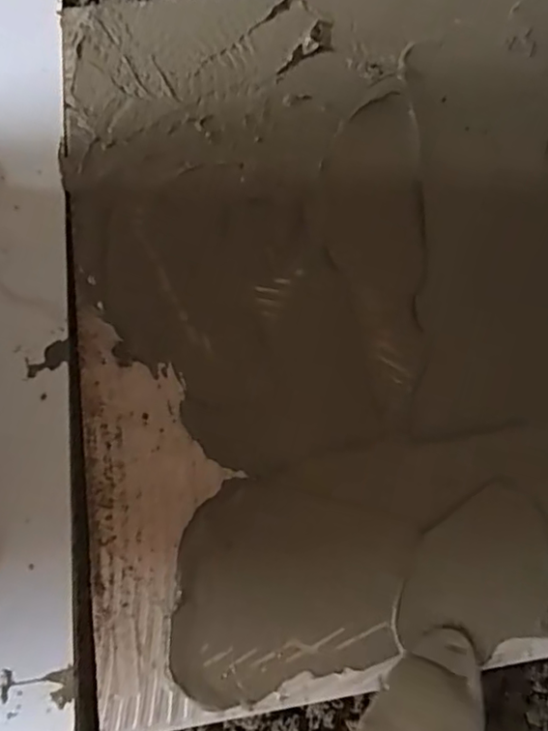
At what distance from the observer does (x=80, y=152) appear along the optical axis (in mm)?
527

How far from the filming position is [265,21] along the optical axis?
547 millimetres

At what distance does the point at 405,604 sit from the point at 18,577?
10.81 inches

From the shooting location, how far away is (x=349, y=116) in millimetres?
515

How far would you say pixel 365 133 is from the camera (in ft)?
1.671

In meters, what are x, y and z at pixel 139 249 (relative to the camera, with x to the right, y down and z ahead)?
(-0.105, -0.097, 0.499)

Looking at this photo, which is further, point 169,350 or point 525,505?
point 169,350

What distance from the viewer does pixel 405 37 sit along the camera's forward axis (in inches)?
20.67

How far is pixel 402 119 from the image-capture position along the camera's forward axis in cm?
50.7

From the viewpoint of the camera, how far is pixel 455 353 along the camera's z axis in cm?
46.1

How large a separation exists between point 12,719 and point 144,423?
21.1cm

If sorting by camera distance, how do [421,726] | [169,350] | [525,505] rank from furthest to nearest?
[169,350]
[525,505]
[421,726]

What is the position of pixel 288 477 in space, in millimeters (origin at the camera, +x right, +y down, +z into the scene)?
(15, 82, 448)

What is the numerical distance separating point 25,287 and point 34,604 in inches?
9.36

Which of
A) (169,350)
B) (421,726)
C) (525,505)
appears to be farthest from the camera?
(169,350)

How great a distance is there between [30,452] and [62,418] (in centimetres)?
3.2

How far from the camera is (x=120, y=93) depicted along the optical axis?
537 millimetres

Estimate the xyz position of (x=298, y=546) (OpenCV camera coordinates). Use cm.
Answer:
(2.2, 13.1, 43.7)

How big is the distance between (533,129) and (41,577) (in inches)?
21.05

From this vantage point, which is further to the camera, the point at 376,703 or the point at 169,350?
the point at 169,350

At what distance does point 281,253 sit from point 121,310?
0.447ft

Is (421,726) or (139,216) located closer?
(421,726)

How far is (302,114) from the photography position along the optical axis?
0.520 m
